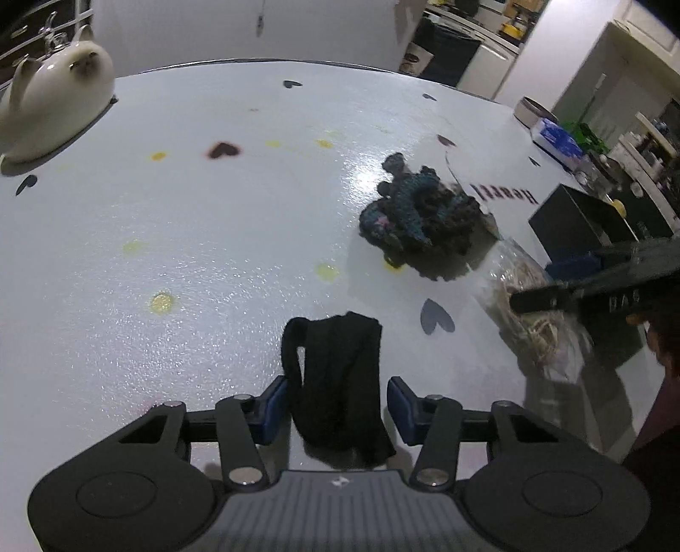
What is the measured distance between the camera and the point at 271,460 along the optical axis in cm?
14.6

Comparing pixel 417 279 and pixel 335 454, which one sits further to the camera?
pixel 417 279

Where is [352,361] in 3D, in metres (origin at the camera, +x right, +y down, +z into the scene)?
(0.006, 0.023, 0.141)

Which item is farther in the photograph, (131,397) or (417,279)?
(417,279)

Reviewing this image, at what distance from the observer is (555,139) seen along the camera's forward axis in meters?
0.485

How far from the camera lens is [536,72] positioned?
1.228 meters

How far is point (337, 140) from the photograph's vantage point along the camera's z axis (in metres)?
0.298

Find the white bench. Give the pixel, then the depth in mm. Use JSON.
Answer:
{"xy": [169, 234], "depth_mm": 194}

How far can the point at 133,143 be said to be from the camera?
230 mm

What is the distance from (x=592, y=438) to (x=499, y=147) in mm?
450

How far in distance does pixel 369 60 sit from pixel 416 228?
3.759 ft

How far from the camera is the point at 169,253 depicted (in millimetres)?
187

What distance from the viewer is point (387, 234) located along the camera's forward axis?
223 mm

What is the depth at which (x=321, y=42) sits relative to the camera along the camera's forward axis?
0.810 m

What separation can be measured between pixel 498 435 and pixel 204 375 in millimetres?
145

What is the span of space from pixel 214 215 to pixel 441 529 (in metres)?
0.227

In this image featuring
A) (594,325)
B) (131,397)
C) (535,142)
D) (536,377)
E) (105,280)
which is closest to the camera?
(131,397)

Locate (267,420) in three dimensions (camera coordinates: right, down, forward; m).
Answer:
(-0.026, 0.040, 0.108)
